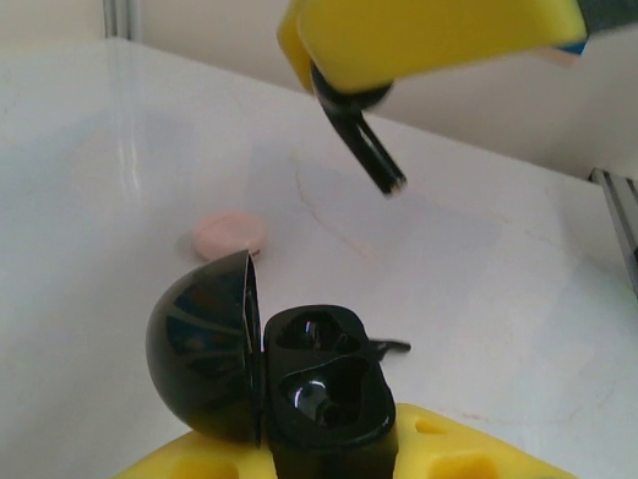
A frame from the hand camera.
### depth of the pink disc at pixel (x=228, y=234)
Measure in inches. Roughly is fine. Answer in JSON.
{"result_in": 13}

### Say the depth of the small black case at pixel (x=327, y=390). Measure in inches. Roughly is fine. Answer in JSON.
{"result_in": 3}

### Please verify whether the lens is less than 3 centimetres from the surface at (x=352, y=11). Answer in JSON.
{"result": false}

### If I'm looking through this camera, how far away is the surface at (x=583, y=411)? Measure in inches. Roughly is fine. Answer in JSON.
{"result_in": 11}

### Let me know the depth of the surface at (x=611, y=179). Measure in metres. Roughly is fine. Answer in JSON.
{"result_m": 0.60}

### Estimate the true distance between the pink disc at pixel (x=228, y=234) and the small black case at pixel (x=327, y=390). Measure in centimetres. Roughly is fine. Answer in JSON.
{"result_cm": 25}

